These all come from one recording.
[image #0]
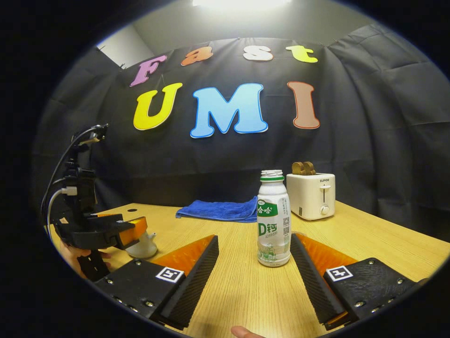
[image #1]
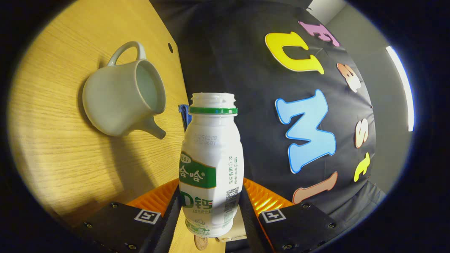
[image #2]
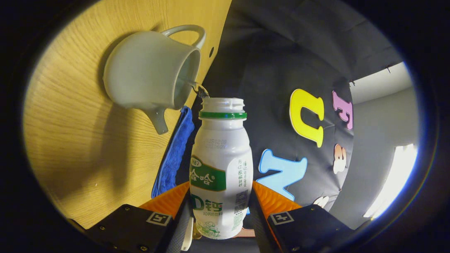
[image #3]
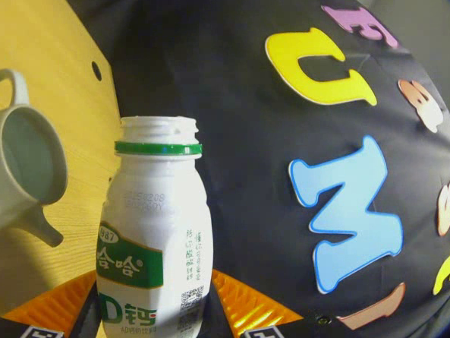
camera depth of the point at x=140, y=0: 564 mm.
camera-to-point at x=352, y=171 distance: 556 mm.
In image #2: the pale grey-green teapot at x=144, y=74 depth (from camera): 66 mm.
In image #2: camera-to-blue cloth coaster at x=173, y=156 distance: 364 mm.
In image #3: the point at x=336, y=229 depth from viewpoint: 521 mm.
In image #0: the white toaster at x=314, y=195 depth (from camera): 380 mm.
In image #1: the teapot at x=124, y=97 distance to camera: 73 mm.
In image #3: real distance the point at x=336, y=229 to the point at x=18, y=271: 590 mm.
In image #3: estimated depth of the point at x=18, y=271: 108 mm.
